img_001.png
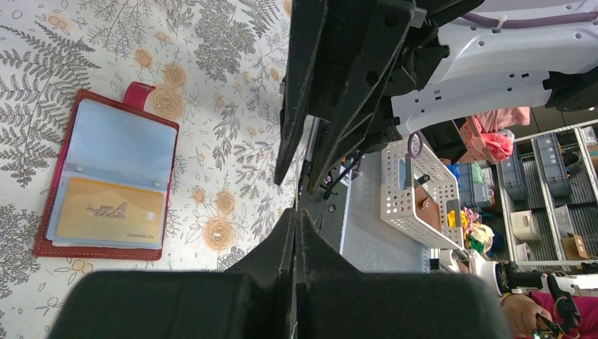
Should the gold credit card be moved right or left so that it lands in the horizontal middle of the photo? right
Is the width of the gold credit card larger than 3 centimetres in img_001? yes
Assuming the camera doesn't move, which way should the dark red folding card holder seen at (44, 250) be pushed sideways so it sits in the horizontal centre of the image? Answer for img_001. right
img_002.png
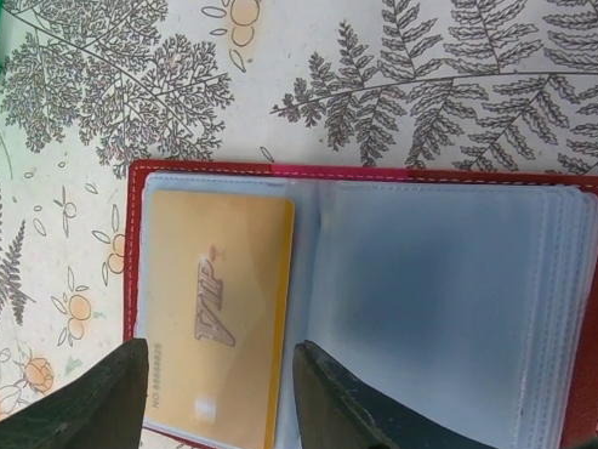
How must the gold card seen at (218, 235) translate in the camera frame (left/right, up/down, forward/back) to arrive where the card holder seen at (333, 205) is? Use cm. right: 3.4 centimetres, up: 0.7 centimetres and back: 2.0 centimetres
